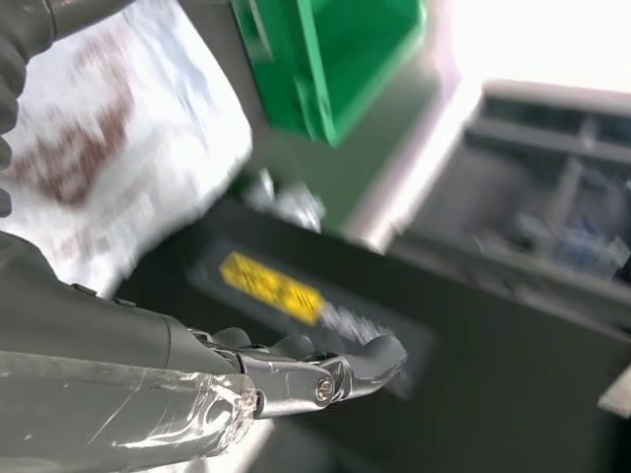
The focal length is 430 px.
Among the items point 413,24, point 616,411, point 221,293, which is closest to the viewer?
point 616,411

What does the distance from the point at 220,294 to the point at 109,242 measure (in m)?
0.10

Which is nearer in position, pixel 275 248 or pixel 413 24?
pixel 275 248

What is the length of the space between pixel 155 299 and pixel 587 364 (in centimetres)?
31.5

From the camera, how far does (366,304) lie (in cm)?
31.4

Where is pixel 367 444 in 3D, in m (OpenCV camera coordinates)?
(0.031, 0.126, 0.256)

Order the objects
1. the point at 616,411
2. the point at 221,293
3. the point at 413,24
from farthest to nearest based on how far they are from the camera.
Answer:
1. the point at 413,24
2. the point at 221,293
3. the point at 616,411

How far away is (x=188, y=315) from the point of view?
33.7 cm

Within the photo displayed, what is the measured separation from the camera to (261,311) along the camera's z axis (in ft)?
1.07

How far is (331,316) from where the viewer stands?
313 millimetres

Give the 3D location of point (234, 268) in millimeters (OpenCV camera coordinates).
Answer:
(-69, 27, 358)

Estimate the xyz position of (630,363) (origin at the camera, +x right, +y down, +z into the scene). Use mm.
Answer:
(187, 75, 257)

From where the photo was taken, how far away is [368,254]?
341 mm

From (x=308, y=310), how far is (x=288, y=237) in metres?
0.07

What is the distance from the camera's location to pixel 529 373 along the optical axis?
263 millimetres

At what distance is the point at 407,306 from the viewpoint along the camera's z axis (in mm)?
306

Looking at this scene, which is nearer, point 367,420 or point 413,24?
point 367,420

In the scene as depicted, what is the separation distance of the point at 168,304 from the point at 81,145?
0.458ft

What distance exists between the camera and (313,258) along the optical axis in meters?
0.35

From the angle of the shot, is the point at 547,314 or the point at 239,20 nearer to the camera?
the point at 547,314

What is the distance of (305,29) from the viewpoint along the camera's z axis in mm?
436

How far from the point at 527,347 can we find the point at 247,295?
0.20 metres

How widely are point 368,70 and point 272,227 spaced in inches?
12.75
